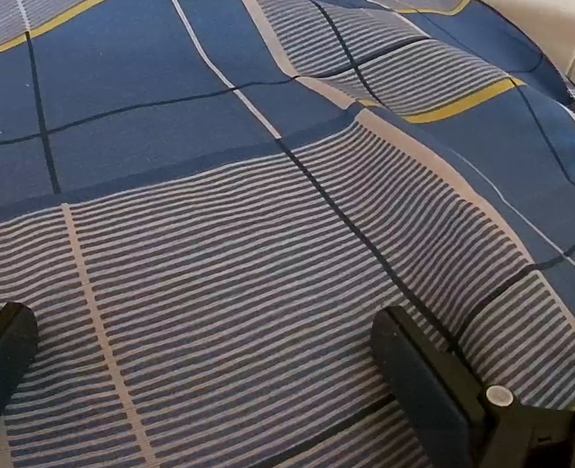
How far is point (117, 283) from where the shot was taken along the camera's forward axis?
11.5 cm

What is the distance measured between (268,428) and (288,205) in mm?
81

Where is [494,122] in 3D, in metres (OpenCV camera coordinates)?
(0.122, -0.059, 0.207)

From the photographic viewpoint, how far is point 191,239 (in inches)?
5.18

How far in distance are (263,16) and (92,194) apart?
0.493ft

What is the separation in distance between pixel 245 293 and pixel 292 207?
41 millimetres

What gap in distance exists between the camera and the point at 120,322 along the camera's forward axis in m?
0.11

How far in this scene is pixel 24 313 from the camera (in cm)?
8.8

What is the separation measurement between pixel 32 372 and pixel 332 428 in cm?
8.1

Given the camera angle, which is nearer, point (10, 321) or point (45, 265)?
point (10, 321)

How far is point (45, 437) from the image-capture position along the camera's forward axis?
0.08 meters

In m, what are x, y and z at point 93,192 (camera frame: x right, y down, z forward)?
(-0.071, -0.015, 0.137)

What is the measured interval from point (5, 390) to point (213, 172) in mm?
108

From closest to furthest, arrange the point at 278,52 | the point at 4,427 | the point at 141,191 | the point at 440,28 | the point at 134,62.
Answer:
the point at 4,427 → the point at 141,191 → the point at 134,62 → the point at 278,52 → the point at 440,28

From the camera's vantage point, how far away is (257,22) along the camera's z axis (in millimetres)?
214

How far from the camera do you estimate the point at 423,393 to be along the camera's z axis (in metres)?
0.09

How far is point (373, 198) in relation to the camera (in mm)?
155

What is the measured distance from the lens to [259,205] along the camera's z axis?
14.7 cm

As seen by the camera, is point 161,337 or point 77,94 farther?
point 77,94

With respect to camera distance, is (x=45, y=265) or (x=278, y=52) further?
(x=278, y=52)

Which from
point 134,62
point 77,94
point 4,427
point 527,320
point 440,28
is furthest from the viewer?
point 440,28

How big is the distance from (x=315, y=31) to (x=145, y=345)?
0.19m

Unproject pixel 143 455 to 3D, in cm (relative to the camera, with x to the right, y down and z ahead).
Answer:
(-3.2, 5.5, 8.3)
